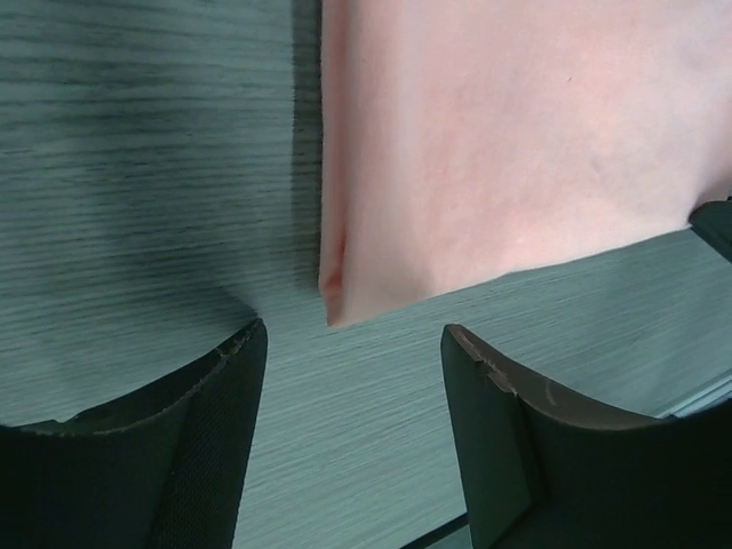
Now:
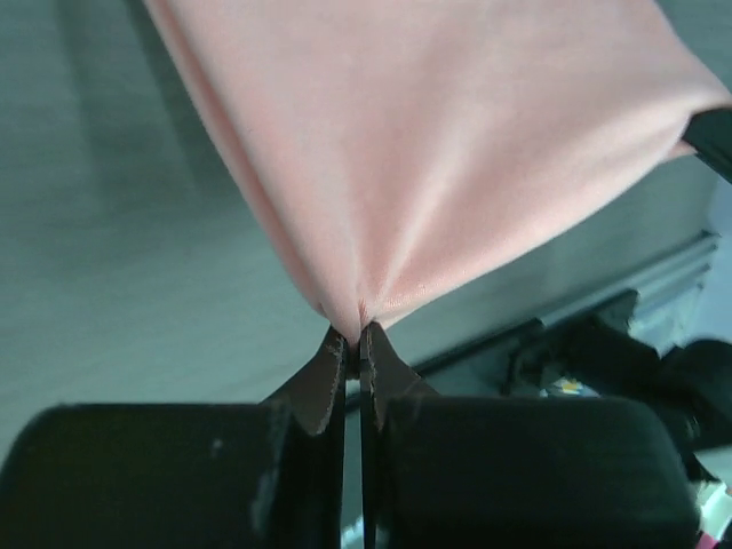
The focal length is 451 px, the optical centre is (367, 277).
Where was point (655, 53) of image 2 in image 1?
out of view
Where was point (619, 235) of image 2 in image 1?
[681, 374]
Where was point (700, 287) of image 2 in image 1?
out of view
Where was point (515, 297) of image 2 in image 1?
hidden
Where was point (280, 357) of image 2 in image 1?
[372, 525]
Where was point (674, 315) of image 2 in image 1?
hidden
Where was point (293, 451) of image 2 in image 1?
on the gripper
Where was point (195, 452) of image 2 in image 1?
on the gripper
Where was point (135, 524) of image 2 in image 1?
on the gripper
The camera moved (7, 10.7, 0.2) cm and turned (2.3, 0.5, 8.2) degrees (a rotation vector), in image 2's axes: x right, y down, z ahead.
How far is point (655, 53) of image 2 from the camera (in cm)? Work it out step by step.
In image 1: out of view, so can't triangulate
Estimated depth ≈ 20.0 cm
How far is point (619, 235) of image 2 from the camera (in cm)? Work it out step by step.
In image 1: (681, 374)
Lens distortion: small
With the camera's turn undone = (681, 374) rotated by (-2.3, -0.5, -8.2) degrees = (689, 347)
Disparity in y = 347 - 235 = 112 px
Pixels from centre = 347 - 277 = 70 px
Depth = (focal length · move down - pixels from centre · move ahead) / disparity = (451 · 10.7 - 70 · 0.2) / 112 = (4825.7 - 14) / 112 = 4811.7 / 112 = 43.0 cm
